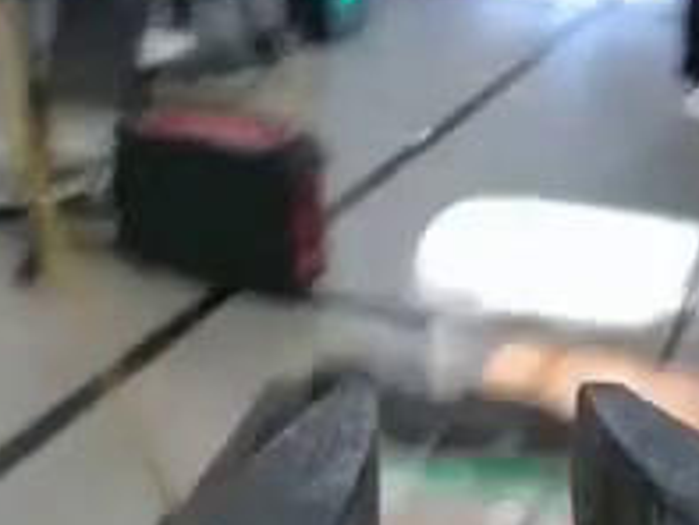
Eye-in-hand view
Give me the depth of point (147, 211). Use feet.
8.6
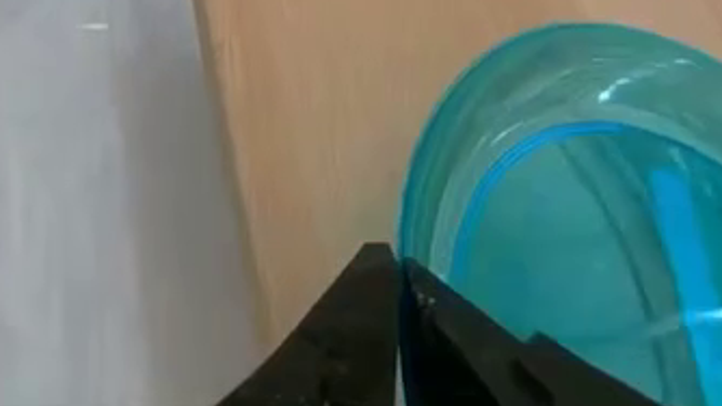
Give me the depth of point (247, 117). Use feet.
0.5
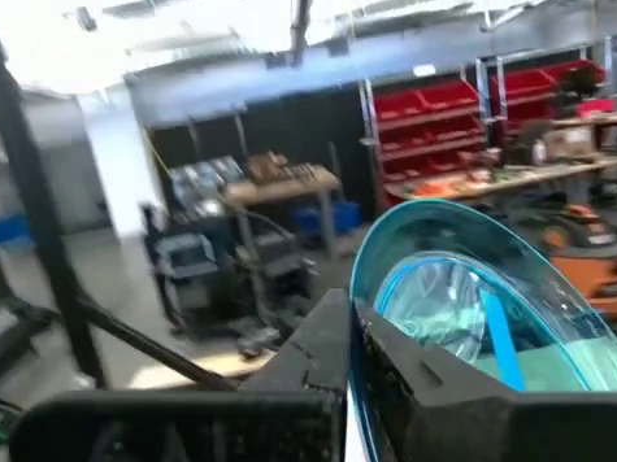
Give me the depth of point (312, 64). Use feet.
14.9
